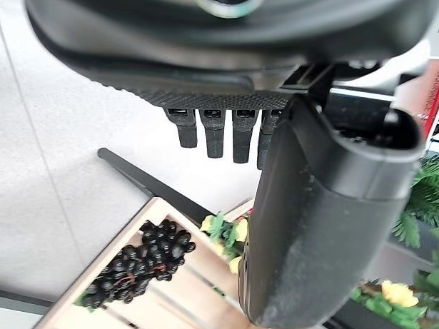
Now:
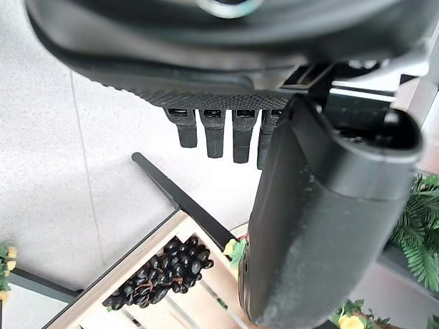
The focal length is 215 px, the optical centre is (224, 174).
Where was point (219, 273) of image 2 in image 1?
[203, 255]
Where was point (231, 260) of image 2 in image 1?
[210, 234]
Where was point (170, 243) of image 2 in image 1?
[147, 230]
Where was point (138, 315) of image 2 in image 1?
[123, 311]
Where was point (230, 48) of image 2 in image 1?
on the gripper
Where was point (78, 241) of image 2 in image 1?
[54, 250]
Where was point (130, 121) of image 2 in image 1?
[89, 114]
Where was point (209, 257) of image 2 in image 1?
[190, 240]
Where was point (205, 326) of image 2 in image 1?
[197, 310]
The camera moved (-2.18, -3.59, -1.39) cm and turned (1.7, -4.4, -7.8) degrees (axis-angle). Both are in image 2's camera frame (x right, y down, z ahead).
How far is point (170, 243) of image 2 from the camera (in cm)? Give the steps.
Same point in image 1: (147, 230)
Lens distortion: small
Corrected for the turn = (147, 230) rotated by (-1.7, 4.4, 7.8) degrees = (158, 226)
Parallax in y = 226 − 243 = -17 px
Pixels from centre = 226 − 174 = 52 px
Depth = (focal length × move down − pixels from centre × move ahead) / parallax = (215 × (-3.59) − 52 × (-1.39)) / (-17) = (-771.85 − (-72.28)) / (-17) = -699.57 / (-17) = 41.2 cm
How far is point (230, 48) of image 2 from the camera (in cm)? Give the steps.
Same point in image 1: it moves with the camera, so can't triangulate
Depth ≈ 4.8 cm
